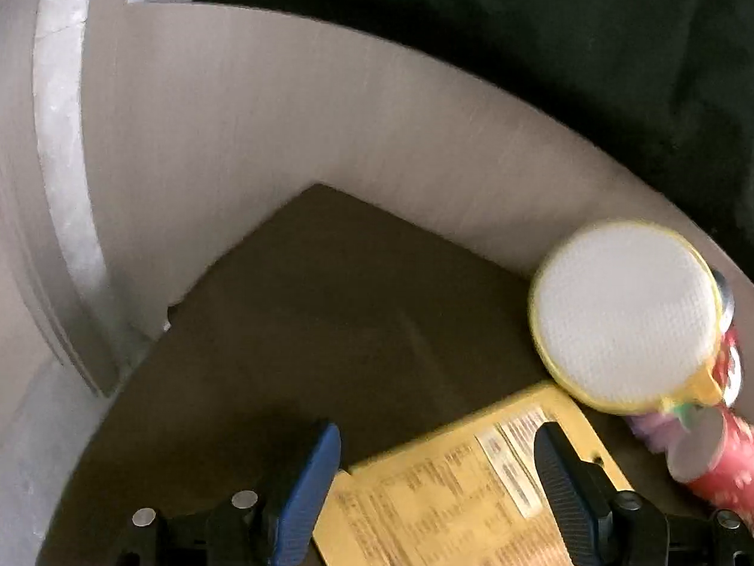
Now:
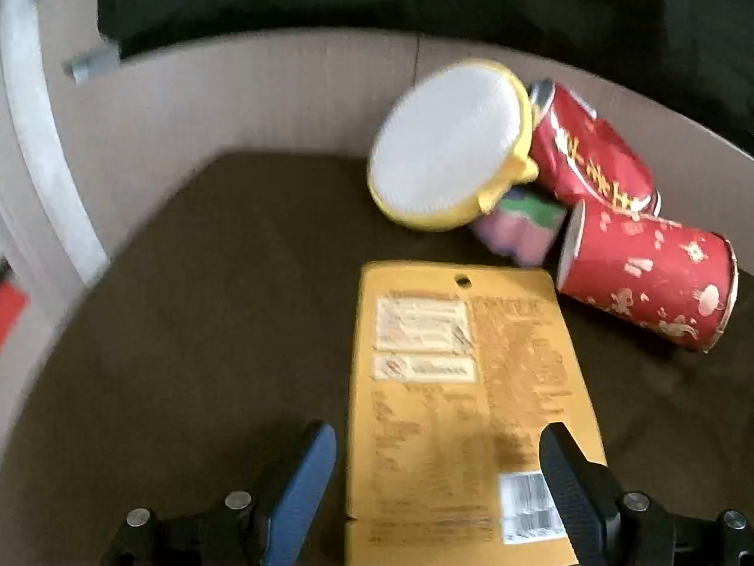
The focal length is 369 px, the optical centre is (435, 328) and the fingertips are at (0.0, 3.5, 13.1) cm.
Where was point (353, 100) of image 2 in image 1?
[518, 198]
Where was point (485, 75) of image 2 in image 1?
[690, 264]
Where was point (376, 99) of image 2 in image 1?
[544, 208]
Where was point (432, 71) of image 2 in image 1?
[624, 216]
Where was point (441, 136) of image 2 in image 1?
[638, 314]
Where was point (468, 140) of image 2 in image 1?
[664, 333]
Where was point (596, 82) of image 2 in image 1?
[736, 273]
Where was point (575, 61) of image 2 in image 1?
[731, 252]
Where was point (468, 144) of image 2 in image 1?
[663, 338]
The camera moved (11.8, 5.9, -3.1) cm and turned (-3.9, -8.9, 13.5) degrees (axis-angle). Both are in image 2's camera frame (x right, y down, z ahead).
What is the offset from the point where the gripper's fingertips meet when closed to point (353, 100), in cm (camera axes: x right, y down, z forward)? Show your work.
In image 1: (518, 198)
Lens distortion: too large to triangulate
Depth ≈ 22.4 cm
Right of the camera ≈ -5.9 cm
Down from the camera ≈ -16.3 cm
From the fingertips = (right, down, depth) - fingertips = (-5.9, -16.3, 22.4) - (0.0, 3.5, 13.1) = (-5.9, -19.8, 9.3) cm
If I closed now, would that point be between the fingertips? no
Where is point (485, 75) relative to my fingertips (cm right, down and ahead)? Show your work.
In image 1: (690, 264)
Lens distortion: too large to triangulate
Depth ≈ 15.6 cm
Right of the camera ≈ 2.6 cm
Down from the camera ≈ -13.0 cm
From the fingertips = (right, down, depth) - fingertips = (2.6, -13.0, 15.6) - (0.0, 3.5, 13.1) = (2.6, -16.5, 2.5) cm
If I closed now, would that point be between the fingertips? no
